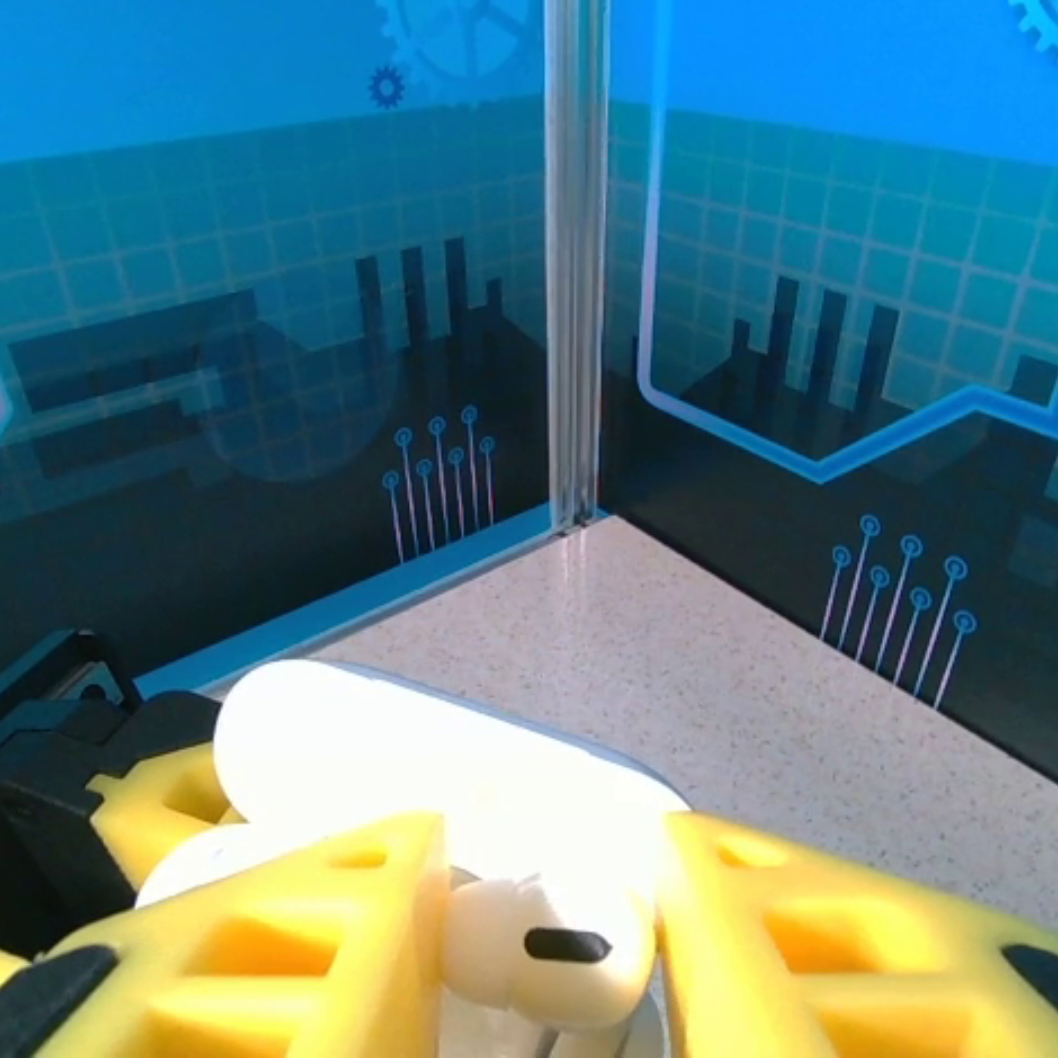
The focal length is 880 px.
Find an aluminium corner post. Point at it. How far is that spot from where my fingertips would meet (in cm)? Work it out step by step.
Where the fingertips would meet: pixel (552, 854), depth ≈ 9.3 cm
Aluminium corner post: pixel (577, 248), depth ≈ 82.6 cm
Ahead = object depth - fingertip depth = 82.6 - 9.3 = 73.3 cm
Right of the fingertips ≈ 3.5 cm
Down from the fingertips ≈ -29.5 cm
Distance = √(ahead² + right² + down²) = √(73.3² + 3.5² + (-29.5)²) = 79.1 cm
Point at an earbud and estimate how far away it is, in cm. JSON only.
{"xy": [548, 951], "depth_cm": 8.5}
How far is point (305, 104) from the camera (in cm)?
64.2
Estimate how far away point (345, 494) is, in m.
0.81
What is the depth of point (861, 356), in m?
0.66
